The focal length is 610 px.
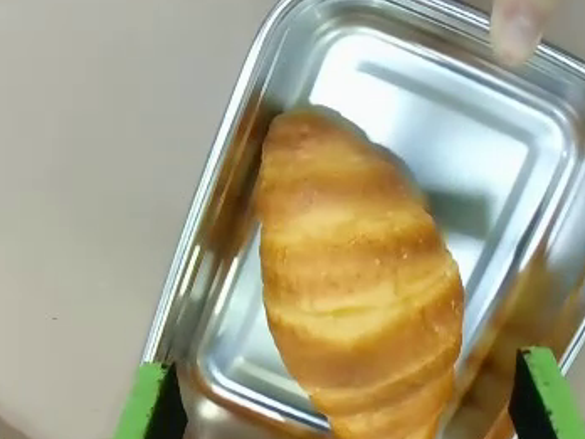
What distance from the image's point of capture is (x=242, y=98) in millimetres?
168

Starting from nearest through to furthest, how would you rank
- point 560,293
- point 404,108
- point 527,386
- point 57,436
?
point 527,386 → point 560,293 → point 404,108 → point 57,436

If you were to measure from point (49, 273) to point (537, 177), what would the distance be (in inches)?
8.16

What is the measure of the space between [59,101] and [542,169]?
7.57 inches

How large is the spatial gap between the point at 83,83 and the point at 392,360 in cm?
15.9

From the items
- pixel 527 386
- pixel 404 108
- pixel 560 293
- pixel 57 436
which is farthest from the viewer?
pixel 57 436

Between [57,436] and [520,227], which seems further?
[57,436]

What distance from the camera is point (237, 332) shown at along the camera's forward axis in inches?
9.73

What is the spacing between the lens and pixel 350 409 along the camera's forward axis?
20.4cm

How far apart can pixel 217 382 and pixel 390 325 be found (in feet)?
0.320

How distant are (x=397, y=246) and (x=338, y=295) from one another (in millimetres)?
25

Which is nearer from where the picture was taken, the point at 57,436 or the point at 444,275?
the point at 444,275

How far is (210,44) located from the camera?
22.0cm

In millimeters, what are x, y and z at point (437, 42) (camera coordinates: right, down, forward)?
(51, -62, 201)

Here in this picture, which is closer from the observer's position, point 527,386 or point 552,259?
point 527,386

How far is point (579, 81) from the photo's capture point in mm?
162

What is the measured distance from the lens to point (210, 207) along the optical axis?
7.20 inches

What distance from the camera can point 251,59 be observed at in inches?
6.47

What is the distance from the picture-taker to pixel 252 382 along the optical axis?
0.831ft

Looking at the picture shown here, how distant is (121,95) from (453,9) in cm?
13.4

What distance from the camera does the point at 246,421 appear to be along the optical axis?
0.246 metres

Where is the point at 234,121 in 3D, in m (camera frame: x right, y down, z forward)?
(-0.017, -0.028, 0.170)

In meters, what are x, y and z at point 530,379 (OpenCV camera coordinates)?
(0.051, 0.035, 0.121)
